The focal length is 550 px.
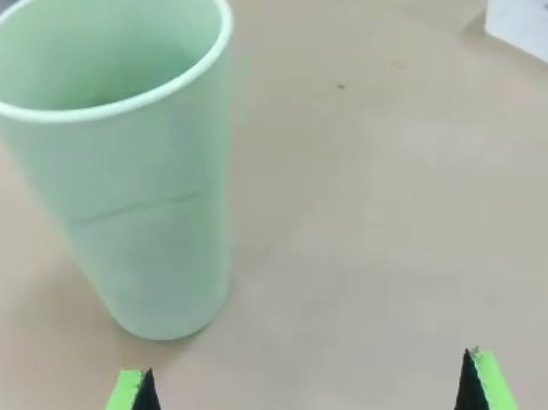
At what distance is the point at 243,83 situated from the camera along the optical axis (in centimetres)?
39.7

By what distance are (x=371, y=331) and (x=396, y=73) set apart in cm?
21.4

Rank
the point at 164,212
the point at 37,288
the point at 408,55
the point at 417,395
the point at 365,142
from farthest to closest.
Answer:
the point at 408,55, the point at 365,142, the point at 37,288, the point at 417,395, the point at 164,212

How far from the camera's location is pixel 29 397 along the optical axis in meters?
0.25

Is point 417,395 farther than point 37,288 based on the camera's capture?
No

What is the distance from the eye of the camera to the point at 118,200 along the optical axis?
169mm

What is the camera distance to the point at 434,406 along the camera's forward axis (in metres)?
0.25

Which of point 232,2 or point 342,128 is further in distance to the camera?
point 232,2

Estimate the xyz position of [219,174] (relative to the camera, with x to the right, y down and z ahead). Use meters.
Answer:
(-0.020, -0.011, 0.197)

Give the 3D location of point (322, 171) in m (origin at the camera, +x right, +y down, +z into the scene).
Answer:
(0.030, -0.021, 0.342)

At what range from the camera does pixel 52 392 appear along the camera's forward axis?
9.84 inches

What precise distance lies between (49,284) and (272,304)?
4.90 inches

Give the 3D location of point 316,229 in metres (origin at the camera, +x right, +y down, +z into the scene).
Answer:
(0.024, 0.014, 0.314)

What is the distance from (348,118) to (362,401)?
19.6 centimetres

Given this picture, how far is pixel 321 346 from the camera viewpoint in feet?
0.88

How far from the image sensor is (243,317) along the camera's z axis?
10.96 inches

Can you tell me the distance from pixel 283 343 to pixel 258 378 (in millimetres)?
22

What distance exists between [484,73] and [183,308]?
0.30 metres

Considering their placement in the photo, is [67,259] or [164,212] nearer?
[164,212]

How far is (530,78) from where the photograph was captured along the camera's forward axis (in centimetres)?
40.9

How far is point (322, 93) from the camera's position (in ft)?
1.28

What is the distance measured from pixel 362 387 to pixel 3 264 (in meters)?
0.21

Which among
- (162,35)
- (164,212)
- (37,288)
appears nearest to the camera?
(164,212)
